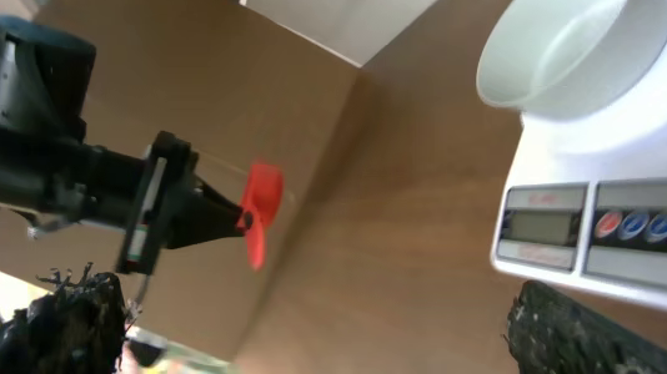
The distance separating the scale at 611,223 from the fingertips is 21 centimeters.
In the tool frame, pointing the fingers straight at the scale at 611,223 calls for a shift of 16 centimeters to the right and 6 centimeters down.
